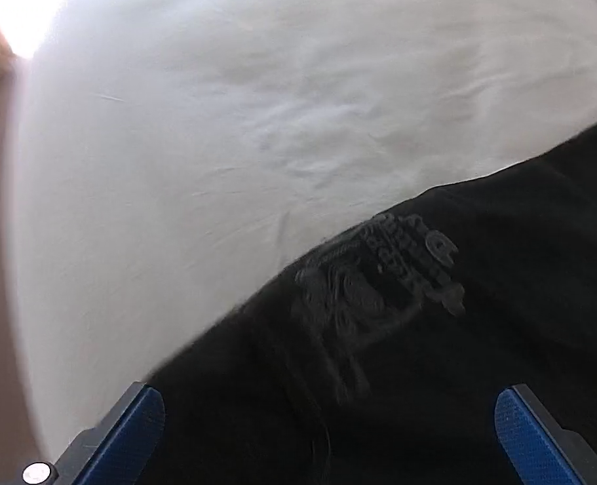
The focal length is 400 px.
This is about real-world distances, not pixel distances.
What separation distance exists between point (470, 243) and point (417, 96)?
169mm

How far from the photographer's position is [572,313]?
19.0 centimetres

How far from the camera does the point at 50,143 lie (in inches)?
11.72

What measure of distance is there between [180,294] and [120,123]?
0.172m

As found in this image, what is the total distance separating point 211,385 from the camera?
17.7 cm

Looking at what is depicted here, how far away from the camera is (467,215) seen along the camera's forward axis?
0.219 meters

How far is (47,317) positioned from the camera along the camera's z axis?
0.707 feet

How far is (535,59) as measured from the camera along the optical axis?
0.377 meters

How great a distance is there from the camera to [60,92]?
33.9 centimetres

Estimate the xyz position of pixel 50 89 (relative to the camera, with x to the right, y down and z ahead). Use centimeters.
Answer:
(-26.2, -16.4, 34.6)

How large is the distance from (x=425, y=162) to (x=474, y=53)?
0.655ft

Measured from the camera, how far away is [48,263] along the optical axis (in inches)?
9.23

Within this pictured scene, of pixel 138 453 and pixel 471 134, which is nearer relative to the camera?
pixel 138 453

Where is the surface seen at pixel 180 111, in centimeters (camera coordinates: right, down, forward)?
(-9.6, -10.5, 30.5)

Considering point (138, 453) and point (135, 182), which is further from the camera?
point (135, 182)

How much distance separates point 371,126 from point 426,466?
0.236 m

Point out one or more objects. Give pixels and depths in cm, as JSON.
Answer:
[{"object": "emblem", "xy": [379, 282], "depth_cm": 20.2}]

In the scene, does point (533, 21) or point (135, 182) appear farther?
point (533, 21)
